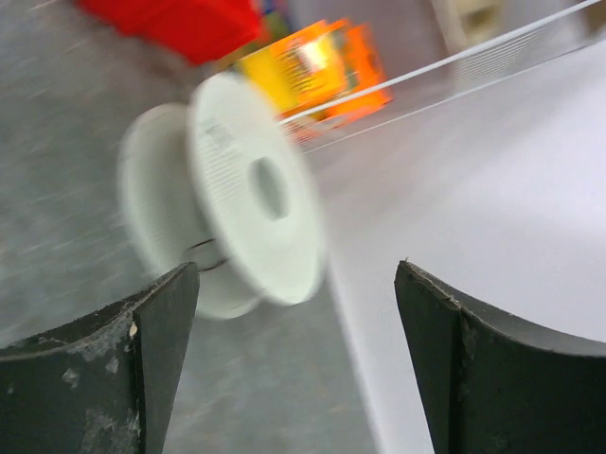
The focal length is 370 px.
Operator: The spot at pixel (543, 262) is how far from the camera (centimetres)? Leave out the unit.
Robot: 51.1
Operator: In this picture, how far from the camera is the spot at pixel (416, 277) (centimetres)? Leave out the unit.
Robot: 12.8
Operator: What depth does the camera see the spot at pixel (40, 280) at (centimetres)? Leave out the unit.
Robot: 19.0
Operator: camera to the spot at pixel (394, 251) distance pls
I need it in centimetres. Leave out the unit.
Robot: 58.4
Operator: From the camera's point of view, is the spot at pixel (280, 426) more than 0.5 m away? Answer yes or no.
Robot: No
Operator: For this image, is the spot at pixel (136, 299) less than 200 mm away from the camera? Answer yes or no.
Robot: Yes
